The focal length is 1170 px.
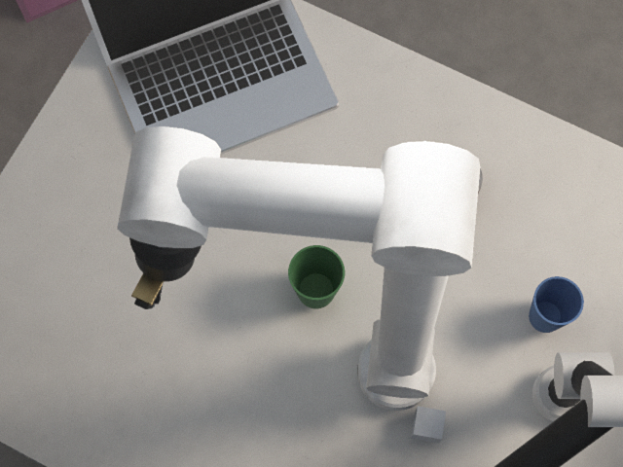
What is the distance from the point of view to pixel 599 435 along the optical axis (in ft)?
4.44

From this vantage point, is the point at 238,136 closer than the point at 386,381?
No

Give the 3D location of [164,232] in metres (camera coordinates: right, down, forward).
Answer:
(-0.135, -0.001, 1.068)

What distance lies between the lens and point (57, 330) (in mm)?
1678

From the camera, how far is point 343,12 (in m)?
2.88

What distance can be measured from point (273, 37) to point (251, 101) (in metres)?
0.11

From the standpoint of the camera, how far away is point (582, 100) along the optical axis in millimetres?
2812

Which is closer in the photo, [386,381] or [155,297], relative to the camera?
[155,297]

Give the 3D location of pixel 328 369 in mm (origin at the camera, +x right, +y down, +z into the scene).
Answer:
(24, 193, 1662)

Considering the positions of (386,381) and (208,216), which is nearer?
(208,216)

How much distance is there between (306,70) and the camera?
5.869ft

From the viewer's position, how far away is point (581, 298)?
1596mm

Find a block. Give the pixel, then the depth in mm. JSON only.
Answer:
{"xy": [428, 424], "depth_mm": 1599}

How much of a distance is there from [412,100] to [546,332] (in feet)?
1.34

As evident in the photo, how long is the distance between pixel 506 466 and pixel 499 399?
25.2cm

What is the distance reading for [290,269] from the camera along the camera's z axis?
160.4 centimetres

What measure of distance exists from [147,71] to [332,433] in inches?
24.31

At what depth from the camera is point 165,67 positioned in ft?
5.87
